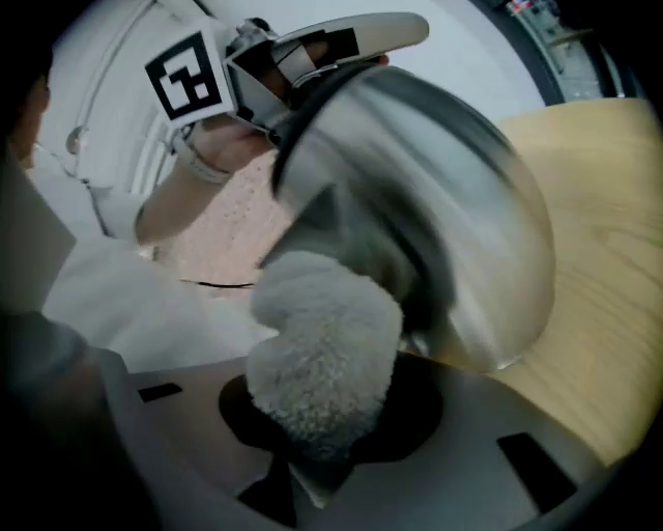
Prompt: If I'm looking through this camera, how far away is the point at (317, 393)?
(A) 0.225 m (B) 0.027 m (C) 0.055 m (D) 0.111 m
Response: C

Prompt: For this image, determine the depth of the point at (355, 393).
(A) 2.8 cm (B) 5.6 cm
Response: B

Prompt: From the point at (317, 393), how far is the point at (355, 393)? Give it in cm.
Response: 1.6 cm.

